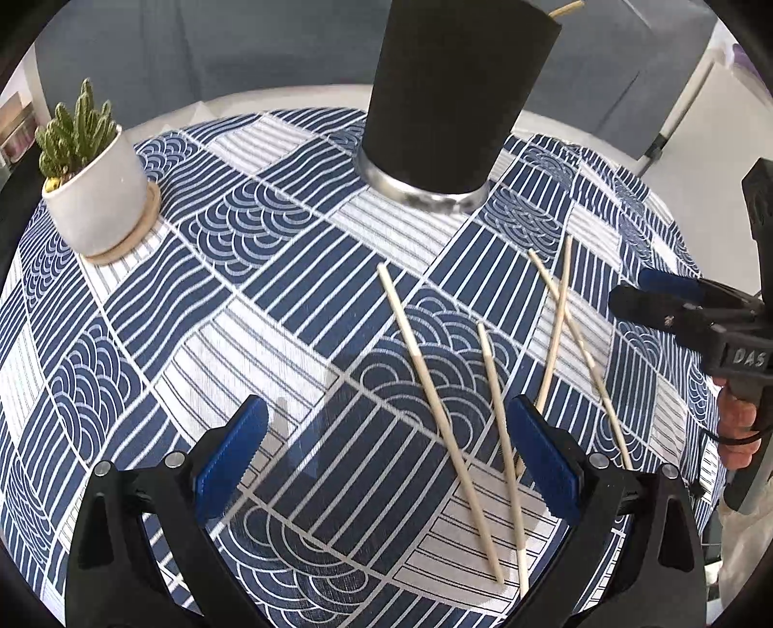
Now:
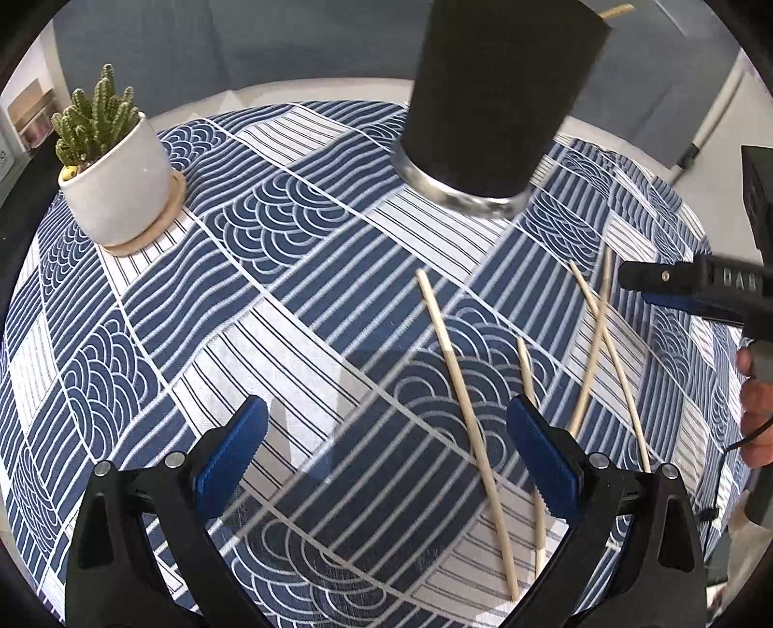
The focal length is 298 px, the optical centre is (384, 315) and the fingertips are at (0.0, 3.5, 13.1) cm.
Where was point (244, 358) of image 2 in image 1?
[220, 353]
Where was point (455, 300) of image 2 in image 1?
[415, 291]
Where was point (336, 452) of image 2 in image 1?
[309, 438]
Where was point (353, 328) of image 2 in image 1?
[319, 321]
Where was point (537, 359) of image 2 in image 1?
[498, 342]
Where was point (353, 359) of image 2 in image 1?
[321, 350]
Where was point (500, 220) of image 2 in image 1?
[459, 214]
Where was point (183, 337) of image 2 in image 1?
[162, 338]
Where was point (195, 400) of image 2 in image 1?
[176, 396]
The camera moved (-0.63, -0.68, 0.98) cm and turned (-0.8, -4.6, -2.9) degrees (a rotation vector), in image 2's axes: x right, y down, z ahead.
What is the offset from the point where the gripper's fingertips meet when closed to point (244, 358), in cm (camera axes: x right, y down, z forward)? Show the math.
Same point in image 1: (220, 353)
Lens distortion: large, but it has little effect on this depth
Without the rotation = (220, 353) rotated by (0.8, 4.6, 2.9) degrees = (249, 340)
Shift in y = 340 - 358 = -18 px
Pixels from centre = 340 - 315 = 25 px
Depth = (focal length * move down - pixels from centre * move ahead) / shift = (298 * (-0.68) - 25 * 0.98) / (-18) = (-202.64 - 24.5) / (-18) = -227.14 / (-18) = 12.6 cm
Right of the camera ≈ -6.4 cm
Down from the camera ≈ 2.0 cm
Offset = (right, down, depth) - fingertips = (-6.4, 2.0, 12.6) - (0.0, 3.5, 13.1) = (-6.4, -1.5, -0.5) cm
Would the fingertips close on that exact spot? no
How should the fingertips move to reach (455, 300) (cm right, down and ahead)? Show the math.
Same point in image 1: (415, 291)
Lens distortion: too large to triangulate
Estimated depth ≈ 15.8 cm
Right of the camera = (x - centre x) * depth / focal length = (455 - 384) * 15.8 / 298 = 3.8 cm
Down from the camera = (y - centre y) * depth / focal length = (300 - 315) * 15.8 / 298 = -0.8 cm
Offset = (right, down, depth) - fingertips = (3.8, -0.8, 15.8) - (0.0, 3.5, 13.1) = (3.8, -4.3, 2.7) cm
Would the fingertips close on that exact spot? no
